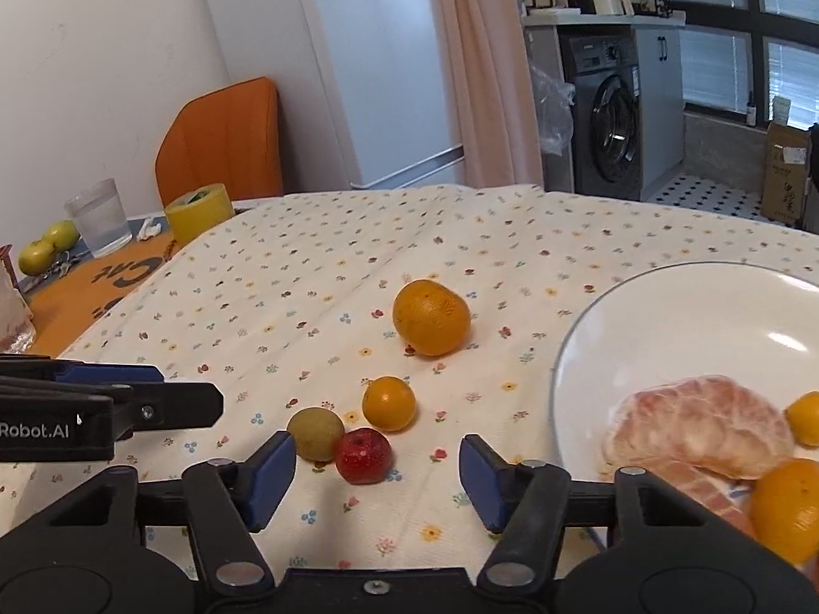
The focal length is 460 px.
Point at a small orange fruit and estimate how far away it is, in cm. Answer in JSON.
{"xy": [388, 399], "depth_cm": 21.3}
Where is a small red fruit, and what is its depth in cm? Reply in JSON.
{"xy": [364, 457], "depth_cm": 19.2}
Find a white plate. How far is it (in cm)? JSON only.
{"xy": [758, 327], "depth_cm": 18.1}
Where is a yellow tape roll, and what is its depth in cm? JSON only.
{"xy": [207, 207], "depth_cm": 49.0}
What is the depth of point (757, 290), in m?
0.185
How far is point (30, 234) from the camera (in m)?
0.987
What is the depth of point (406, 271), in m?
0.330
